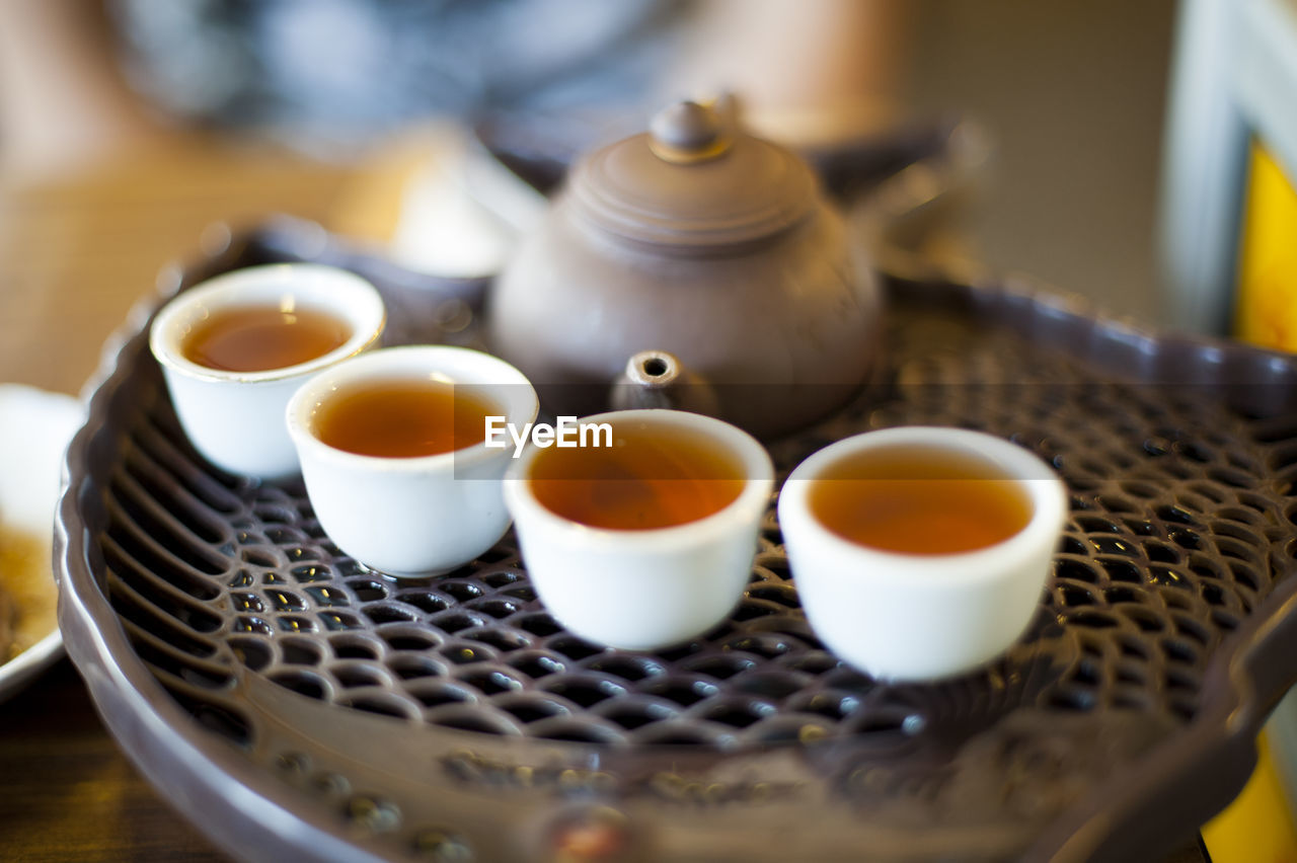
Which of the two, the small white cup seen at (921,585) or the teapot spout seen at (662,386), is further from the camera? the teapot spout
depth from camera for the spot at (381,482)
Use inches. 14.9in
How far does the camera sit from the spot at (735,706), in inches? 14.3in
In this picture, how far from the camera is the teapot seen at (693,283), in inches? 16.5in
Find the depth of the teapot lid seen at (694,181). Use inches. 16.6in
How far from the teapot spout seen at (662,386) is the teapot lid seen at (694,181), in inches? 2.4in
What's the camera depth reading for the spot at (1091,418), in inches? 17.8in
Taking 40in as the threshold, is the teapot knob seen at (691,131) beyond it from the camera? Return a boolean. false
